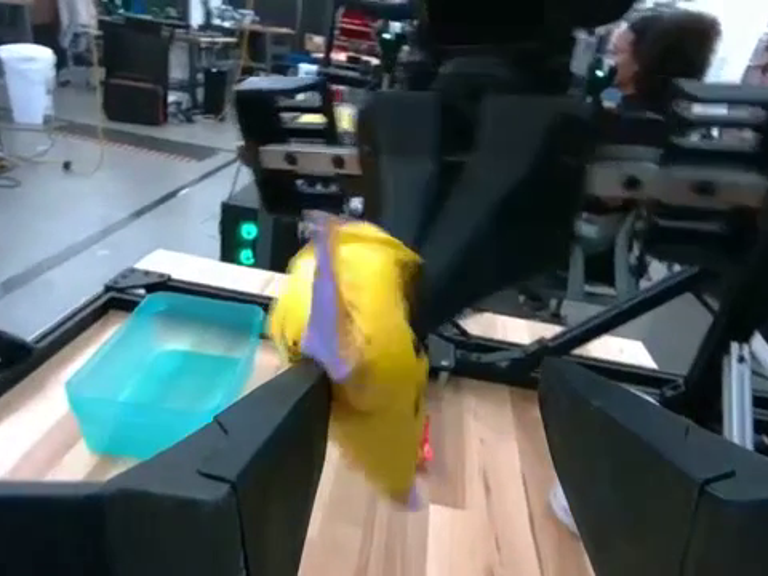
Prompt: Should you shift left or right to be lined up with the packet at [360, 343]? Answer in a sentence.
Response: To reach the packet at [360, 343], the hand has to go left.

